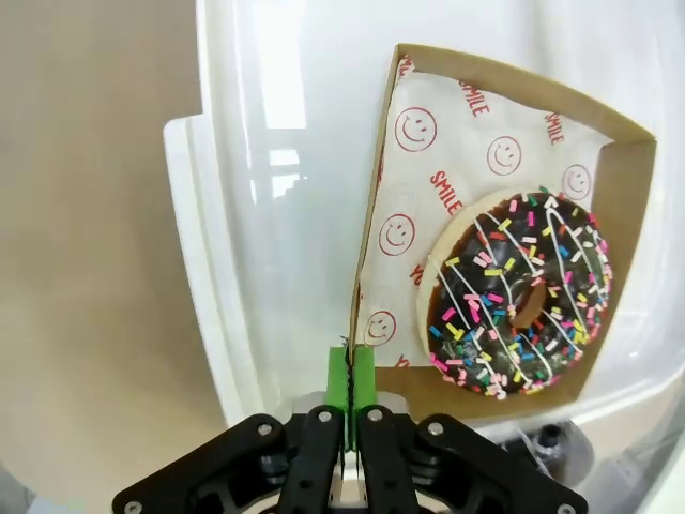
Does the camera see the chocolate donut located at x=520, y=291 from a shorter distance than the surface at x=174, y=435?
yes
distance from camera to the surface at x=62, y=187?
It's roughly 6.0 inches from the lens.
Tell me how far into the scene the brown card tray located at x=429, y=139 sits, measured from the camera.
5.8 inches from the camera.
